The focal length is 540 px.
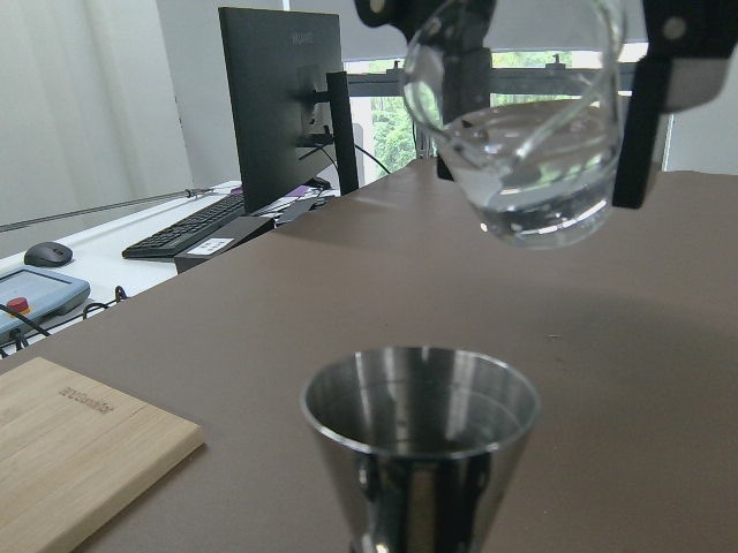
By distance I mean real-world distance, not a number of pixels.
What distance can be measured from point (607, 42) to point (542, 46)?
0.014 meters

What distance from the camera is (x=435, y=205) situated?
3.217 ft

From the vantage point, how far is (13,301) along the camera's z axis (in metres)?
0.849

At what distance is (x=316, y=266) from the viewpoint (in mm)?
753

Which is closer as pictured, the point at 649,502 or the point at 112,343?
the point at 649,502

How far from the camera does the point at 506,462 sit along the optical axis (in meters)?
0.185

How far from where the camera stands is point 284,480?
0.386m

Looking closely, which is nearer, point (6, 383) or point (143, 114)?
point (6, 383)

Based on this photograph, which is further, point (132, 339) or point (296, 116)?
point (296, 116)

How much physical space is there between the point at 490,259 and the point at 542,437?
35.6cm

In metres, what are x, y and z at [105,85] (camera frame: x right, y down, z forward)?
(-1.142, -0.839, 2.313)

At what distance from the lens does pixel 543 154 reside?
0.125 m

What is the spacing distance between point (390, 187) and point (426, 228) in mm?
283

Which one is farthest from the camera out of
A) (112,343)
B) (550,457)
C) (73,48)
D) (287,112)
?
(73,48)

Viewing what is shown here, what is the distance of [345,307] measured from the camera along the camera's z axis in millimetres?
633

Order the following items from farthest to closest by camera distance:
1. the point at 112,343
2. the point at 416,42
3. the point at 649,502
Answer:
the point at 112,343 → the point at 649,502 → the point at 416,42

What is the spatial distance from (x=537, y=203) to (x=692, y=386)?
40.5cm

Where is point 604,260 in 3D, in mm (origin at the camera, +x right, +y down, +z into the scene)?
(308, -24, 703)

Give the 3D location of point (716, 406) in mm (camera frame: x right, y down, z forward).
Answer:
(276, 101, 424)

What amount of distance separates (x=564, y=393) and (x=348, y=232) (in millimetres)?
500

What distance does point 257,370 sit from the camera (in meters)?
0.522

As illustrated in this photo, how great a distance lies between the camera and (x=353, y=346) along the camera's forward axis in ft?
1.804

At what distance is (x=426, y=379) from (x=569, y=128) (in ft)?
0.480
